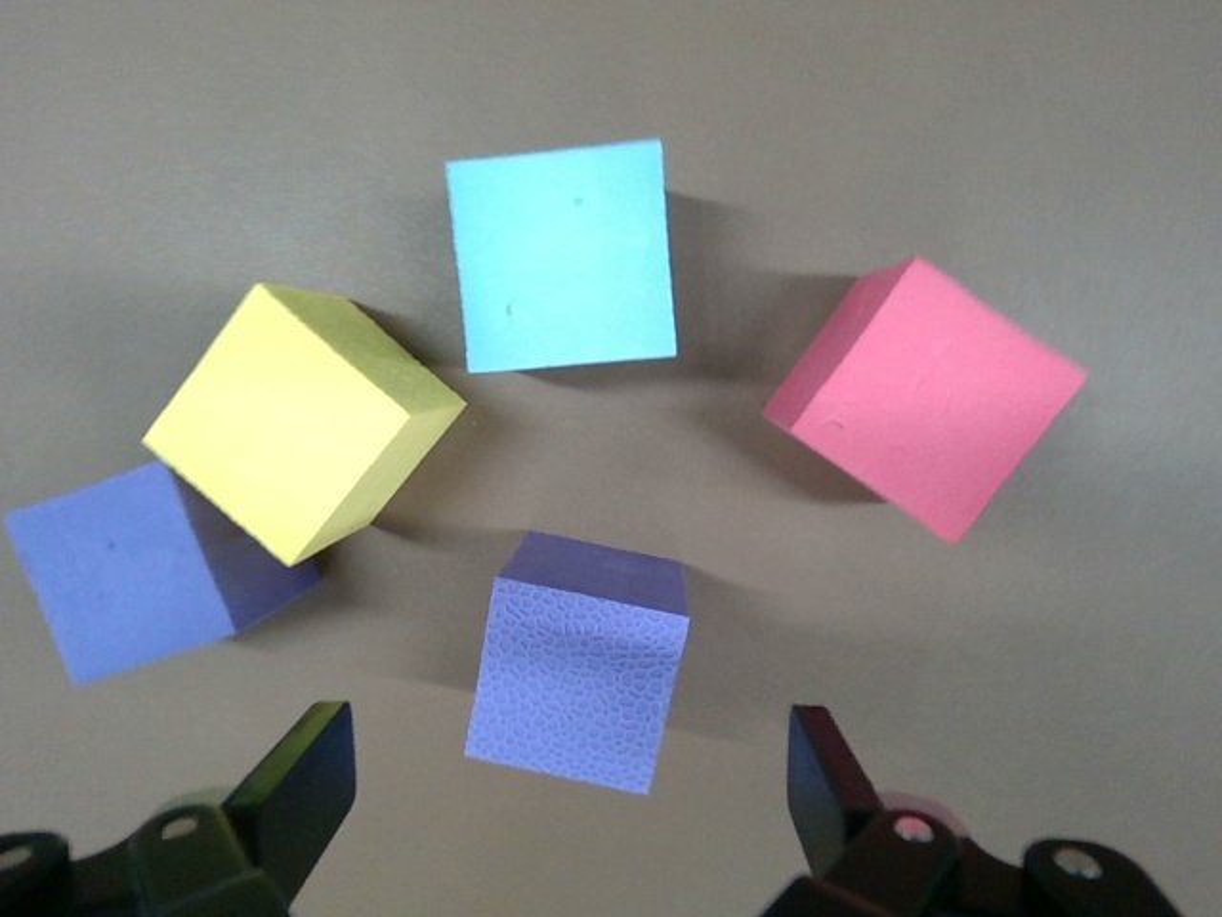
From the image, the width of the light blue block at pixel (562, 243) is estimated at 6.0 cm.
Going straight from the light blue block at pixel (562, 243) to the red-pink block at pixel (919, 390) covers 10.9 cm.
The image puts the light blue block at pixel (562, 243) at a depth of 20.9 cm.
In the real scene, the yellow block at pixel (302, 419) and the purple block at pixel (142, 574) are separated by 7.5 cm, point to point.
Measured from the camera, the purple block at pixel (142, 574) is 23.2 cm away.
